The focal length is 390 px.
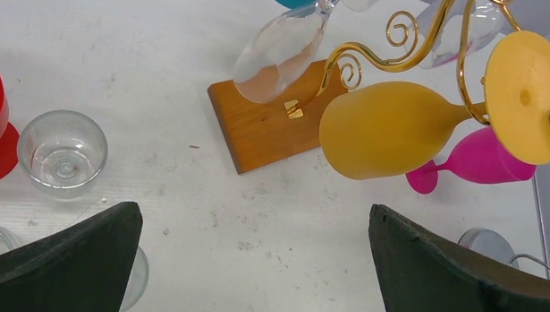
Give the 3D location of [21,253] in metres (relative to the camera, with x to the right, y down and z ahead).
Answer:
(-0.062, 0.024, 0.091)

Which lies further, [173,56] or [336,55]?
[173,56]

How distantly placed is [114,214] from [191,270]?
349mm

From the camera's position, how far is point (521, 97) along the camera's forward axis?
22.0 cm

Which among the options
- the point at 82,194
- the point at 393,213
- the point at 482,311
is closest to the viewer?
the point at 482,311

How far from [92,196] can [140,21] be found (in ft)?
0.749

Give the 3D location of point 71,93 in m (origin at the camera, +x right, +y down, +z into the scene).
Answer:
(-0.231, -0.070, 0.433)

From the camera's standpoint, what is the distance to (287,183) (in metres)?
0.535

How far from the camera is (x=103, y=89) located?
0.451 meters

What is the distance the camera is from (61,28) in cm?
44.4

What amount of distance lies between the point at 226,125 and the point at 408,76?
0.374 meters

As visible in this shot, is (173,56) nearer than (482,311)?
No

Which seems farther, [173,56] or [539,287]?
[173,56]

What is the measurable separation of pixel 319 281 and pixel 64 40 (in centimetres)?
43.8

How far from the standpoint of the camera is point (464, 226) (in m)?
0.679

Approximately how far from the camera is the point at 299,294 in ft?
1.661

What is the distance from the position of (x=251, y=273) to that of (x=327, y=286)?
11.6 cm

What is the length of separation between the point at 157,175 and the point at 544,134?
0.378 meters

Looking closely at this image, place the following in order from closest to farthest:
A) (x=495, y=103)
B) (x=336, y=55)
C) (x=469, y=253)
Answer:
(x=469, y=253) → (x=495, y=103) → (x=336, y=55)

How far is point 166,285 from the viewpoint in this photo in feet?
1.425

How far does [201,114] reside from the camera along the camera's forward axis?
500mm

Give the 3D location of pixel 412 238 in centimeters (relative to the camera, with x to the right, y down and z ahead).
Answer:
(3.7, 2.3, 10.5)

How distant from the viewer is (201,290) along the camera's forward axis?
451mm
